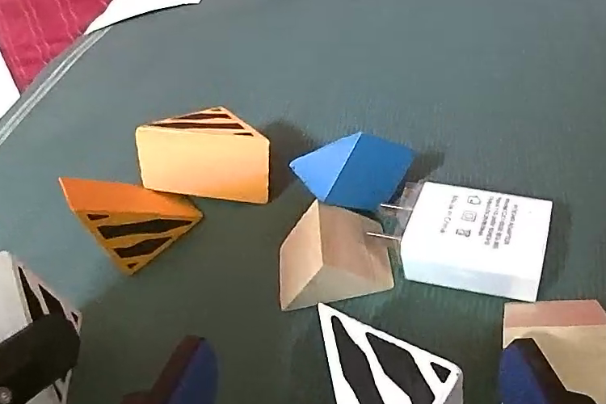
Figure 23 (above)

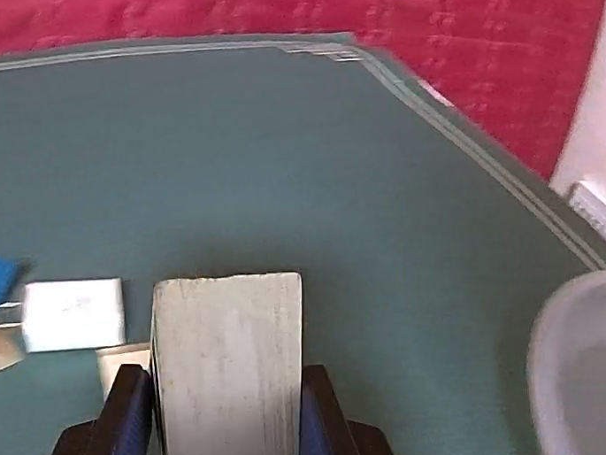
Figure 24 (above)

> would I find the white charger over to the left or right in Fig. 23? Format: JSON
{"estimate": "right"}
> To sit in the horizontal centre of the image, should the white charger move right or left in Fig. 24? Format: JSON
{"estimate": "right"}
